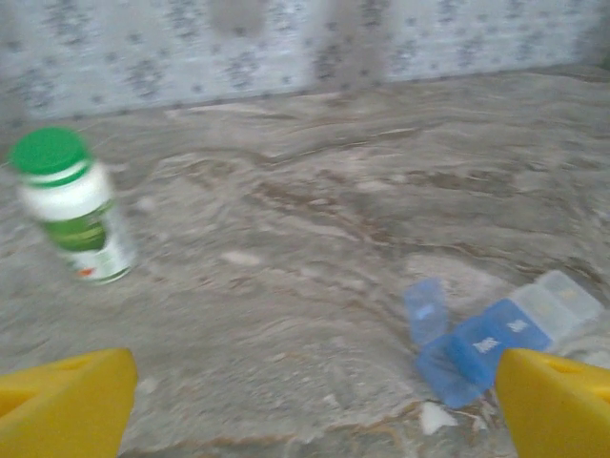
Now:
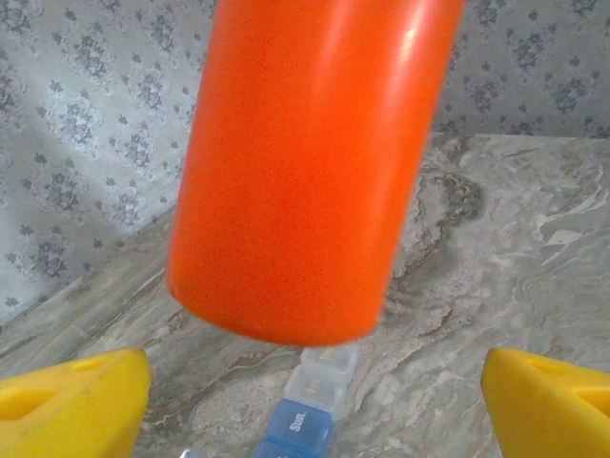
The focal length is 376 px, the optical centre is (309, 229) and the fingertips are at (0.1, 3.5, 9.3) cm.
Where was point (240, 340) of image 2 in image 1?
[469, 229]
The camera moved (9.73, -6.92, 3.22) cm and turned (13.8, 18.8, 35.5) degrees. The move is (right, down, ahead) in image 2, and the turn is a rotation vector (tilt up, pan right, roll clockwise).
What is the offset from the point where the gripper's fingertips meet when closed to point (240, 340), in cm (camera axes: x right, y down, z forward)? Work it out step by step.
Match in image 1: (469, 229)
Lens distortion: small
Corrected for the turn = (469, 229) rotated by (-13.8, -18.8, -35.5) degrees = (343, 261)
Disparity in x = 343 − 240 = 103 px
Pixels from centre = 343 − 309 = 34 px
Depth = (focal length × move right − pixels from centre × move ahead) ÷ disparity = (376 × 9.73 − 34 × 3.22) ÷ 103 = (3658.48 − 109.48) ÷ 103 = 3549 ÷ 103 = 34.5 cm
Right of the camera = (x − centre x) × depth ÷ focal length = (240 − 309) × 34.5 ÷ 376 = -6.3 cm
Down from the camera = (y − centre y) × depth ÷ focal length = (340 − 229) × 34.5 ÷ 376 = 10.2 cm
From the fingertips = (right, down, depth) − fingertips = (-6.3, 10.2, 34.5) − (0.1, 3.5, 9.3) = (-6.4, 6.7, 25.2) cm
Is that point where the fingertips would close? no
